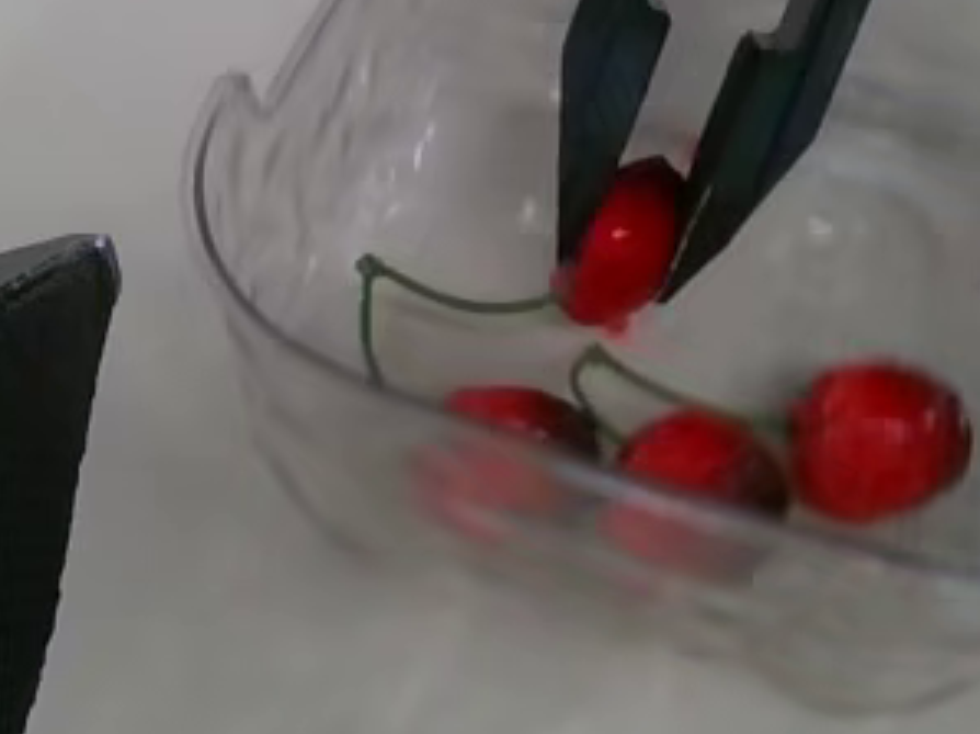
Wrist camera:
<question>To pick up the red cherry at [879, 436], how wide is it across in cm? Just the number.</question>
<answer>3.0</answer>
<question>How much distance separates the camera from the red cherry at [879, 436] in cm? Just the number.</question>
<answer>21.8</answer>
